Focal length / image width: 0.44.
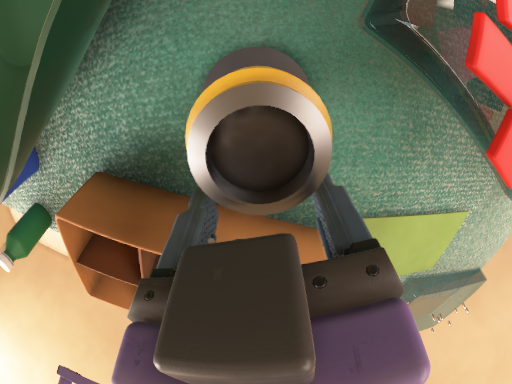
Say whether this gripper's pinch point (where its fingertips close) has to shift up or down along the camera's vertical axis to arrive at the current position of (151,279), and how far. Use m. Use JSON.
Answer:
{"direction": "down", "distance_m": 0.035}

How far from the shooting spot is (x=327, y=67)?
175 mm

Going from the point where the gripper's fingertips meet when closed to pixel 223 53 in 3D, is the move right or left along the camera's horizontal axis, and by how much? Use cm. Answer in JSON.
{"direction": "left", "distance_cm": 3.2}

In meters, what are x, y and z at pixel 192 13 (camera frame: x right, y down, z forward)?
(-0.055, -0.155, 0.145)

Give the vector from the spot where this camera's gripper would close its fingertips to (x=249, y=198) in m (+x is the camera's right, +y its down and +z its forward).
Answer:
(-0.007, 0.003, -0.056)

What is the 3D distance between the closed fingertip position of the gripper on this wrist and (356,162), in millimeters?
133

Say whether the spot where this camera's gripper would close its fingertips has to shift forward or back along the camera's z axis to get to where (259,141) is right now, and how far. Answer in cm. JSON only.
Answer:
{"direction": "back", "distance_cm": 6.5}

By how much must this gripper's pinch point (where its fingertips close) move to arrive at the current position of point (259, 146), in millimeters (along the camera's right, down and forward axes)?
(-2, -20, -63)

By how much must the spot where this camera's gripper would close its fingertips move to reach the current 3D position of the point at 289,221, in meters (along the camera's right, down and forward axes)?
(0.038, 0.037, 0.117)

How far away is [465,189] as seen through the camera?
251 mm

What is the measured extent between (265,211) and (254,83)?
57mm

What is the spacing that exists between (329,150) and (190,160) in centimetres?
5.7

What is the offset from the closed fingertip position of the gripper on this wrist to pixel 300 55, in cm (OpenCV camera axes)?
(3.6, -12.1, 1.1)

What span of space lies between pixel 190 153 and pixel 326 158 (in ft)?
0.184

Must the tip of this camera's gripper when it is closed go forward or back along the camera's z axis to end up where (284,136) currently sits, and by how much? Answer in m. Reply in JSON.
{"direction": "back", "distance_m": 0.066}

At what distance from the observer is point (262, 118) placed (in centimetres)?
8.8

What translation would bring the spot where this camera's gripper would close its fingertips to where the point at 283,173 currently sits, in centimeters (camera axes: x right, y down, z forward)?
(0.9, -0.9, -5.6)

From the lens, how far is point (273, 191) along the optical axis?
0.106m

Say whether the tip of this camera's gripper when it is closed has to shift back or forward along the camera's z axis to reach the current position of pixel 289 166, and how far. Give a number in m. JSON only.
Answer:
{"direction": "back", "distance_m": 0.058}

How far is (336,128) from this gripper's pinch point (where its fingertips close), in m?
0.112
